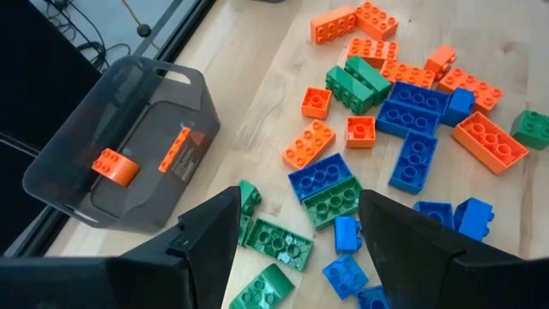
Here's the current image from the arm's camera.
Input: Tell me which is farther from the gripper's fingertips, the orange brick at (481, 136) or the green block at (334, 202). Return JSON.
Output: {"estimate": "orange brick"}
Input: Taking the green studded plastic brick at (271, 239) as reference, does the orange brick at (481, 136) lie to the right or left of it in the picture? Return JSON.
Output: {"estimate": "right"}
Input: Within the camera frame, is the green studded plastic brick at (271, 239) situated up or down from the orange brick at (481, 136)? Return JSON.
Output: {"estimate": "down"}
